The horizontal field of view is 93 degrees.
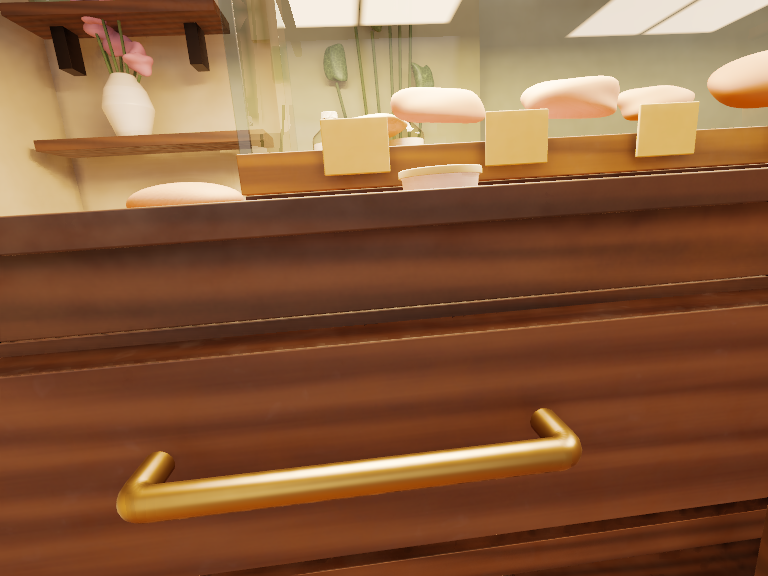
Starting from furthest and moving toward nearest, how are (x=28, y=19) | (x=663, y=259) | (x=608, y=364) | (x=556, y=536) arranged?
1. (x=28, y=19)
2. (x=556, y=536)
3. (x=663, y=259)
4. (x=608, y=364)

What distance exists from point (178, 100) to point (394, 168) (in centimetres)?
202.2

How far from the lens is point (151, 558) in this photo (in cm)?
32.6

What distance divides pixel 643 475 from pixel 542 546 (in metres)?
0.332

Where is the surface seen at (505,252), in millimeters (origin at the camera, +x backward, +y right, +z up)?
(-360, 119, 35)

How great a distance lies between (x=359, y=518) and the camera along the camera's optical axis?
0.337 meters

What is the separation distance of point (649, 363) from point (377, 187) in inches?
16.82

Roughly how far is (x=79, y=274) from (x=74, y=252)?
20 millimetres

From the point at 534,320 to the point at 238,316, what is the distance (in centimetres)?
27.4

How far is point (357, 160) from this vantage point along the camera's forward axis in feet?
1.813

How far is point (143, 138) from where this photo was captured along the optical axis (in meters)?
1.741

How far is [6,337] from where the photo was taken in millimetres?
333

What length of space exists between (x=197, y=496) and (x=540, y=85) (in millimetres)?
932

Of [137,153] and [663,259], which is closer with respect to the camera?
[663,259]

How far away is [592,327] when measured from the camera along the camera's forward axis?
31.9cm

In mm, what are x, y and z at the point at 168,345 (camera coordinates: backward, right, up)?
(-327, -192, -51)

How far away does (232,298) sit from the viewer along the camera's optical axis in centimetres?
34.5

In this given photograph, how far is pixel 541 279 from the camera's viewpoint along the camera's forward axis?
0.369 meters

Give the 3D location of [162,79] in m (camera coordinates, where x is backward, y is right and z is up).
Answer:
(-1.985, -1.200, 1.129)

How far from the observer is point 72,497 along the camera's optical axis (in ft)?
1.007

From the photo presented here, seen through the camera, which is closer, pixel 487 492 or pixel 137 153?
pixel 487 492

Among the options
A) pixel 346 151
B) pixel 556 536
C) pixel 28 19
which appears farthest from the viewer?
pixel 28 19
